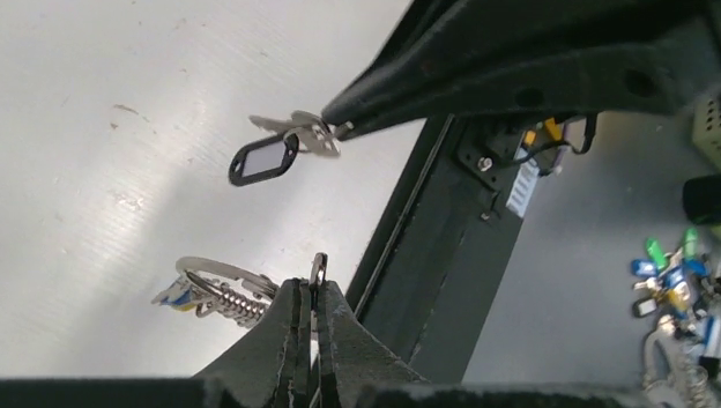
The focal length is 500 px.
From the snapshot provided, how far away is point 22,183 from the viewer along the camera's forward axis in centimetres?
32.5

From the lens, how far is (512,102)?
158mm

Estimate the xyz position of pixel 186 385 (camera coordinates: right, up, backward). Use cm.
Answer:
(-1.2, -1.2, -3.2)

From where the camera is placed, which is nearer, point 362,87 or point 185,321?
point 362,87

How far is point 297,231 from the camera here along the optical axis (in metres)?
0.425

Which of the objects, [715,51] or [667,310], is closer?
[715,51]

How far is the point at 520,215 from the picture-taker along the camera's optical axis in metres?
0.567

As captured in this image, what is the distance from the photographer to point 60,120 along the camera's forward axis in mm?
343

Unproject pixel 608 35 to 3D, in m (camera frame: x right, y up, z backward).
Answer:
(0.060, 0.041, -0.128)

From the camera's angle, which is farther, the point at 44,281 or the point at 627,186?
the point at 627,186

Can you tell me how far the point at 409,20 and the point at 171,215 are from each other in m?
0.253

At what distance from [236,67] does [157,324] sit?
217 millimetres

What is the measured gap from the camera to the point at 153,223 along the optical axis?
0.366 m

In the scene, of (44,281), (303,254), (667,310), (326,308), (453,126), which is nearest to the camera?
(326,308)

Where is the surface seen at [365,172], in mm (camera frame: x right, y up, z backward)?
(4, 28, -469)

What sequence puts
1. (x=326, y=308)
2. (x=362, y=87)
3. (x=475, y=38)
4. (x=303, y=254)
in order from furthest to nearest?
1. (x=303, y=254)
2. (x=362, y=87)
3. (x=475, y=38)
4. (x=326, y=308)

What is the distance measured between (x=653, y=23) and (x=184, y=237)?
332mm

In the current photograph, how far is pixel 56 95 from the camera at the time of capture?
13.55 inches

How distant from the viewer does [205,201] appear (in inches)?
15.28

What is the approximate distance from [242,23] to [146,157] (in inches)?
5.67

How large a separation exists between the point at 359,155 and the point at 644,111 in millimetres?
345

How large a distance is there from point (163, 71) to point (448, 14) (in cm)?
30.0

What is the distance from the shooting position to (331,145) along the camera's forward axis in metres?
0.205
